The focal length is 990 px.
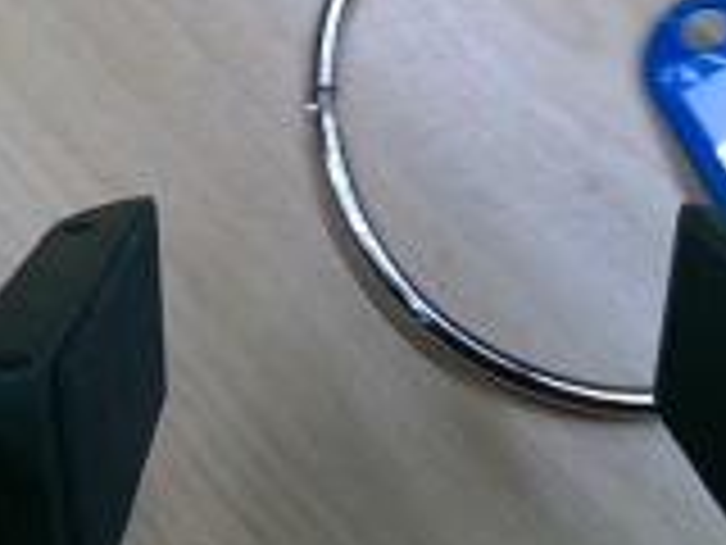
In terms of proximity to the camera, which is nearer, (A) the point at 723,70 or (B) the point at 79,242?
(B) the point at 79,242

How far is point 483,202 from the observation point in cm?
13.7

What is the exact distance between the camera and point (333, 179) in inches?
5.29

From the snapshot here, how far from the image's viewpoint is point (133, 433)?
0.09 m

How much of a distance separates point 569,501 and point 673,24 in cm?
6.8

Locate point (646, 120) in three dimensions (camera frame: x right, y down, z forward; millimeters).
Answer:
(41, -22, 142)

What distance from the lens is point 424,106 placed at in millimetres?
139

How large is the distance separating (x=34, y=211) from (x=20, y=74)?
20mm

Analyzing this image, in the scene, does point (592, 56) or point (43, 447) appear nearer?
point (43, 447)

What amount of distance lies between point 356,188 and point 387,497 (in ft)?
0.14

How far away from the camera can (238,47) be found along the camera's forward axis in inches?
5.47

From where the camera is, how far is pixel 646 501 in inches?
5.10

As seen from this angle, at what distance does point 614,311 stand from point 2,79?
0.09m

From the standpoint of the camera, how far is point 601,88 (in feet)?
0.47

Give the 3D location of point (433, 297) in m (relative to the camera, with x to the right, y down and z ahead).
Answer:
(0.009, 0.003, 0.133)

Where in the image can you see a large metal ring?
(583, 84)

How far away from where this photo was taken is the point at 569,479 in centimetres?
12.9
